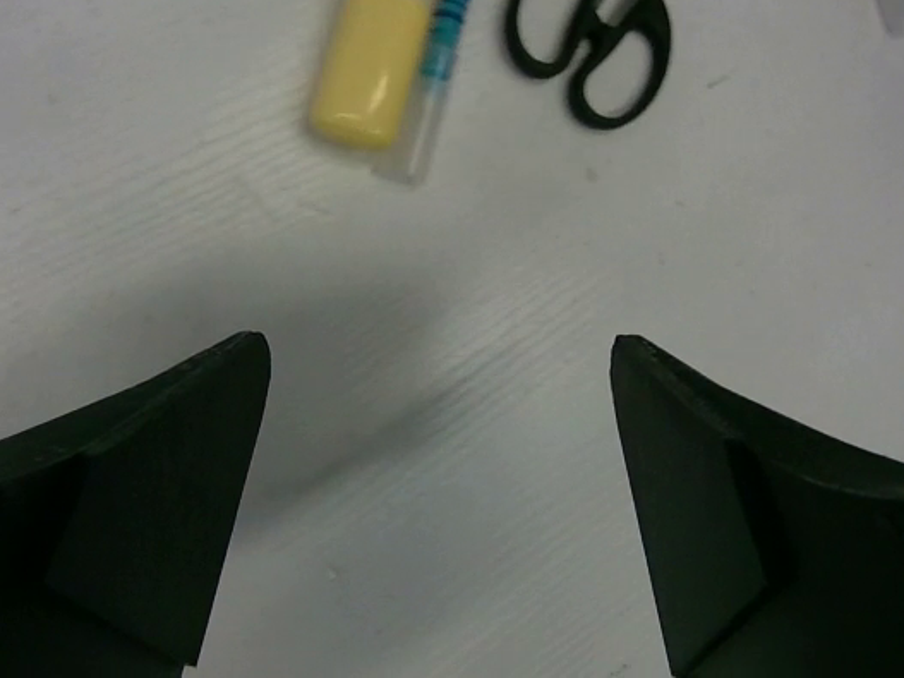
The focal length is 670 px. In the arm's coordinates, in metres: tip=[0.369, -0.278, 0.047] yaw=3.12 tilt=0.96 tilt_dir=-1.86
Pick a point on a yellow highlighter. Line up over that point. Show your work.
Yellow highlighter: at (374, 55)
Where the gripper would land: (386, 335)
Gap right in the image ≈ -0.008 m
Gap up in the image ≈ 0.075 m
Image right, in the arm's axes = (cos(yaw), sin(yaw)) = (cos(3.12), sin(3.12)) = (-1.000, 0.022)
Image up, in the arm's axes = (-sin(yaw), cos(yaw)) = (-0.022, -1.000)
Move = gap right × image right + gap up × image up = -0.008 × (-1.000, 0.022) + 0.075 × (-0.022, -1.000) = (0.006, -0.075) m
Goal = tip + move = (0.369, -0.278) + (0.006, -0.075) = (0.375, -0.353) m
Distance to move = √(0.006² + (-0.075)²) = 0.075 m
Lined up before the move (within 0.02 m)? 0.075 ≥ 0.02, so no
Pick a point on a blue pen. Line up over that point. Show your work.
Blue pen: at (403, 163)
Where the gripper would land: (386, 335)
Gap right in the image ≈ 0.004 m
Gap up in the image ≈ 0.049 m
Image right, in the arm's axes = (cos(yaw), sin(yaw)) = (cos(3.12), sin(3.12)) = (-1.000, 0.022)
Image up, in the arm's axes = (-sin(yaw), cos(yaw)) = (-0.022, -1.000)
Move = gap right × image right + gap up × image up = 0.004 × (-1.000, 0.022) + 0.049 × (-0.022, -1.000) = (-0.005, -0.049) m
Goal = tip + move = (0.369, -0.278) + (-0.005, -0.049) = (0.364, -0.327) m
Distance to move = √((-0.005)² + (-0.049)²) = 0.049 m
Lined up before the move (within 0.02 m)? 0.049 ≥ 0.02, so no
